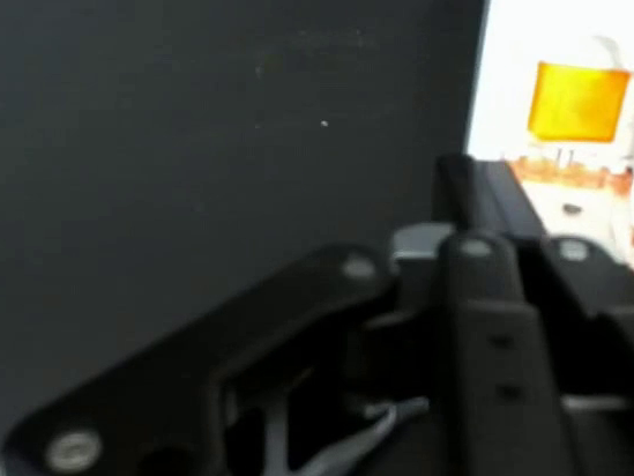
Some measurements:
**Question:** What depth does the camera see the orange switch near 579,101 at?
(a) 33.7 cm
(b) 20.5 cm
(c) 12.5 cm
**Answer:** (b)

**Question:** How much is the width of the orange switch near 579,101, in centimetres?
**Answer:** 2.1 cm

